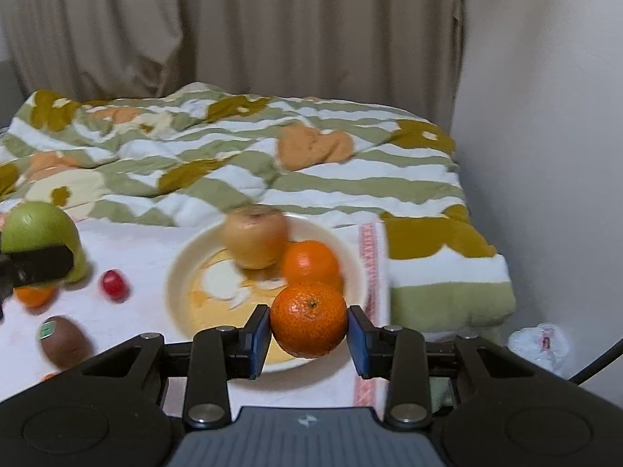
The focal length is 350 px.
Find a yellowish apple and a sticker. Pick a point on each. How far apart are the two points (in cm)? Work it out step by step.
Yellowish apple: at (255, 236), depth ~ 33.6 cm
Sticker: at (48, 330), depth ~ 25.4 cm
Offset across the image ~ 21.8 cm
Depth offset = 33.6 - 25.4 = 8.2 cm
Straight-line distance = sqrt(offset across the image**2 + depth offset**2) = sqrt(21.8**2 + 8.2**2) = 23.3 cm
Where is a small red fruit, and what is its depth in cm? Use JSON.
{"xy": [114, 283], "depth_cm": 33.2}
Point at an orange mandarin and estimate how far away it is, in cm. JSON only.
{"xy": [308, 319], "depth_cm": 13.0}
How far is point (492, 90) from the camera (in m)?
0.874
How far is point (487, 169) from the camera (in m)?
0.948
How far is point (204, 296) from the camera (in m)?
0.343
